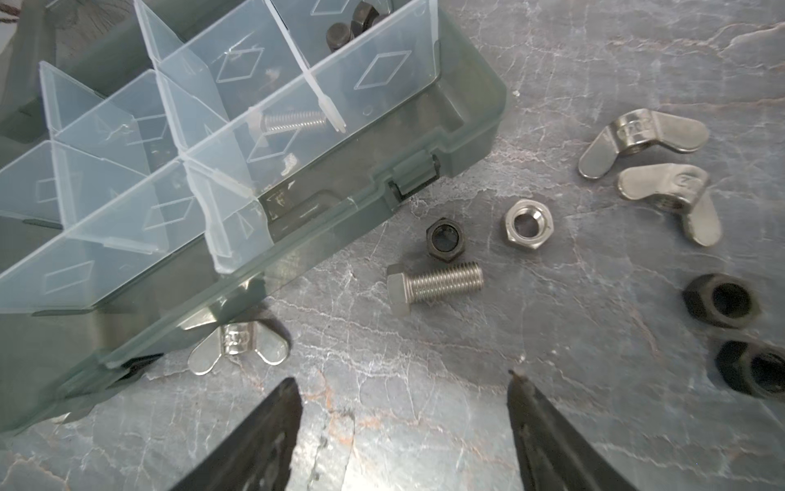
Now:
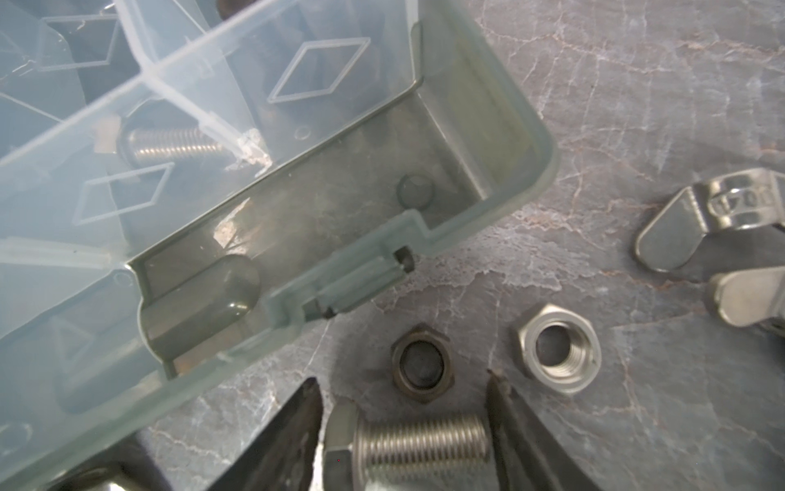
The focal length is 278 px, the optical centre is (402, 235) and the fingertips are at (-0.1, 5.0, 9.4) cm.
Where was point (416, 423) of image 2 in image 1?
[439, 269]
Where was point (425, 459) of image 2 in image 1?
[446, 285]
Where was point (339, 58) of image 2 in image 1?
[393, 63]
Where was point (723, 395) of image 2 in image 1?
[636, 251]
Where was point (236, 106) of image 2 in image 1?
[336, 93]
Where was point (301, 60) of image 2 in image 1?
[374, 64]
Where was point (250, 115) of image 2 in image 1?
[343, 98]
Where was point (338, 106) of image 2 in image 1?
[388, 95]
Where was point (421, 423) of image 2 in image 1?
[442, 269]
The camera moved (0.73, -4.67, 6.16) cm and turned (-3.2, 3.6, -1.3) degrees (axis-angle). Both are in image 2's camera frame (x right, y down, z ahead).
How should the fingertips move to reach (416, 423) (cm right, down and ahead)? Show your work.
Match in image 1: (439, 269)
Lens distortion: small
With the camera's turn undone = (439, 269) rotated by (3.2, -3.6, 1.3) degrees = (421, 254)
Disparity in y = 254 − 423 = -169 px
Pixels from centre = 254 − 235 = 19 px
Depth = (focal length × move down − pixels from centre × move ahead) / disparity = (278 × (-4.67) − 19 × 6.16) / (-169) = (-1298.26 − 117.04) / (-169) = -1415.3 / (-169) = 8.4 cm
Right of the camera ≈ 0.4 cm
Down from the camera ≈ 5.3 cm
From the fingertips = (right, down, depth) − fingertips = (0.4, 5.3, 8.4) − (-0.1, 5.0, 9.4) = (0.5, 0.3, -1.0) cm
Between the fingers? yes
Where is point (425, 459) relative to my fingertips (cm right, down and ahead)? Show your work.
Match in image 1: (446, 285)
Lens distortion: small
With the camera's turn undone = (446, 285) rotated by (3.2, -3.6, 1.3) degrees = (427, 270)
Disparity in y = 270 − 459 = -189 px
Pixels from centre = 270 − 235 = 35 px
Depth = (focal length × move down − pixels from centre × move ahead) / disparity = (278 × (-4.67) − 35 × 6.16) / (-189) = (-1298.26 − 215.6) / (-189) = -1513.86 / (-189) = 8.0 cm
Right of the camera ≈ 0.7 cm
Down from the camera ≈ 6.1 cm
From the fingertips = (right, down, depth) − fingertips = (0.7, 6.1, 8.0) − (-0.1, 5.0, 9.4) = (0.8, 1.1, -1.4) cm
Between the fingers? yes
